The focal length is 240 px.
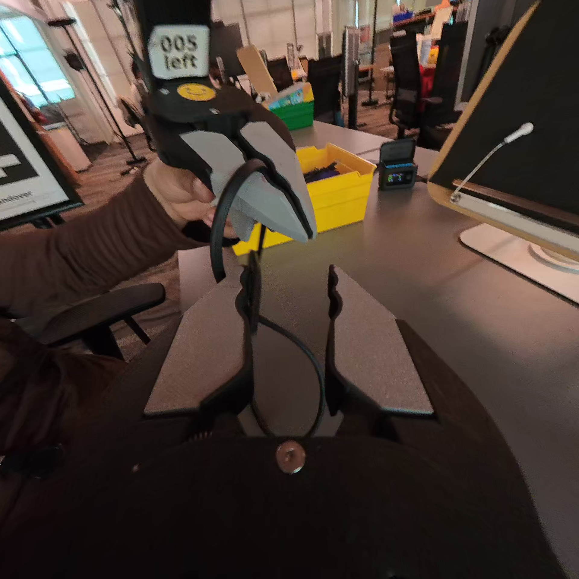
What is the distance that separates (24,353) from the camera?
32.4 cm

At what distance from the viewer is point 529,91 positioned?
0.27m

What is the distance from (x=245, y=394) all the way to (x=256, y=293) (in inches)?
2.85

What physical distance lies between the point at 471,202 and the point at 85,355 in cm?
57.6

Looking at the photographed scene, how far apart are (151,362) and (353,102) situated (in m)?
2.12

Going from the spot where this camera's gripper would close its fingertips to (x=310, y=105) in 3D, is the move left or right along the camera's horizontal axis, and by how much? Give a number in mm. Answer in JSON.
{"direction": "right", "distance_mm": 101}

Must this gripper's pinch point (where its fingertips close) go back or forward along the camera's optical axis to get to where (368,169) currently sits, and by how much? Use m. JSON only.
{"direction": "forward", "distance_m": 0.278}

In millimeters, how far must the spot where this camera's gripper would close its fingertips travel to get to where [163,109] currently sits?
129

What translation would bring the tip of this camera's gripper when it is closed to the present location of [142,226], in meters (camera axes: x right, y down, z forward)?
(-0.171, -0.059, 0.130)

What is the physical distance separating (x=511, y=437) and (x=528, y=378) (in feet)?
0.22

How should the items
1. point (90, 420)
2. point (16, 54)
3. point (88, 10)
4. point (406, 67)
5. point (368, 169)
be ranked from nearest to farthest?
1. point (90, 420)
2. point (368, 169)
3. point (406, 67)
4. point (16, 54)
5. point (88, 10)

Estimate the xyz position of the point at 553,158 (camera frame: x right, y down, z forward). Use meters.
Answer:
(0.275, -0.137, 0.254)

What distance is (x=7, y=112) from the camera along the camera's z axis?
22.13 inches

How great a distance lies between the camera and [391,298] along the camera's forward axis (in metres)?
0.33

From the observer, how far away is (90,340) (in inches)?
20.35

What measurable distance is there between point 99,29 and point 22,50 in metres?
1.47

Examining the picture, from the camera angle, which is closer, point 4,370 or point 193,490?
point 193,490

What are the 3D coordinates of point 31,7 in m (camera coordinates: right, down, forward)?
(-4.415, -4.822, 4.157)

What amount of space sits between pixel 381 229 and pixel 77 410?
0.53m

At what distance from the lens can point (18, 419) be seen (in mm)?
265

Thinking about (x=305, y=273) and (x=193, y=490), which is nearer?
(x=193, y=490)

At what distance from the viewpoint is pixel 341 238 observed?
45.6 cm

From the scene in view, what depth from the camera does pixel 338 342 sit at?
0.08 metres

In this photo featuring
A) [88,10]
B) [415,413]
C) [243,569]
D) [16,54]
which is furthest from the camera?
[88,10]

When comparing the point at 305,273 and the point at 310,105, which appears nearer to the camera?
the point at 305,273

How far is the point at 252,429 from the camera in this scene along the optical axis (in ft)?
0.78

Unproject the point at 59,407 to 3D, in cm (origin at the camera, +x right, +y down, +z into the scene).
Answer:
(-27.2, 14.0, 28.8)
